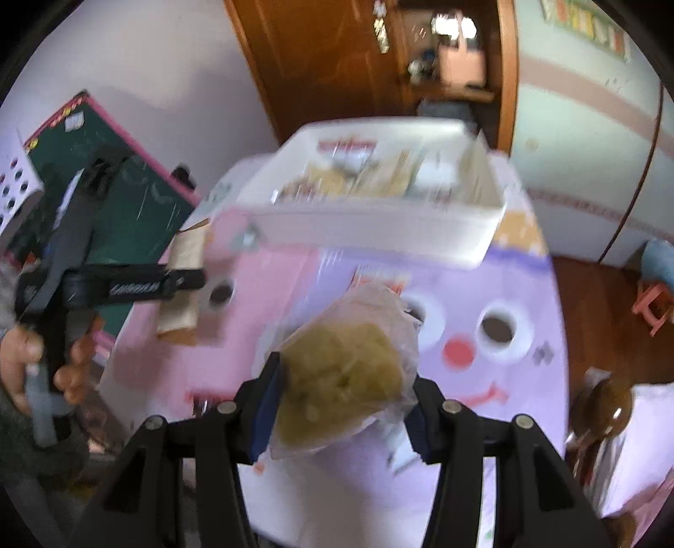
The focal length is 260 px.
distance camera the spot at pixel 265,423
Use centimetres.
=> Depth: 7.7 cm.
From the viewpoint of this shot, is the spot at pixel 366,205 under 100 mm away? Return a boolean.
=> false
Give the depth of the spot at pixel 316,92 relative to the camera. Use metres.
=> Depth: 1.184 m.
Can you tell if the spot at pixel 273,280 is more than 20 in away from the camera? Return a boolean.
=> false
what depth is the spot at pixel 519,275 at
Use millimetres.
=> 251 mm.
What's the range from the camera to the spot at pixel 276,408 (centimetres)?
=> I'd estimate 9.1 cm.
